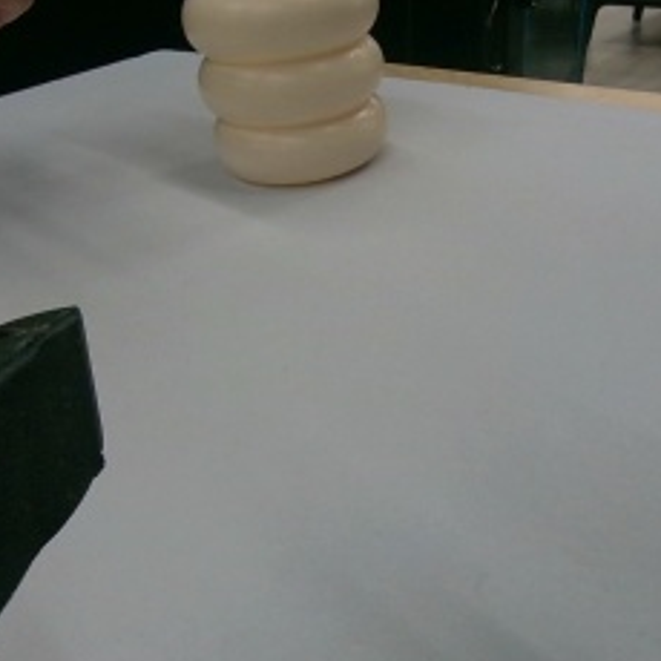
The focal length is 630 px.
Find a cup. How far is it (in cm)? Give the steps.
Position in the image: (291, 93)
Endpoints: (202, 90), (375, 90)
Size in the image = 375 - 202 = 173 px
True size ≈ 9.3 cm
Distance = focal length * true size / size in the image = 630 * 9.3 / 173 = 33.9 cm
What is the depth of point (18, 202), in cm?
37.3
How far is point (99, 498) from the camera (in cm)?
18.2
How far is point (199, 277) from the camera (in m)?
0.279
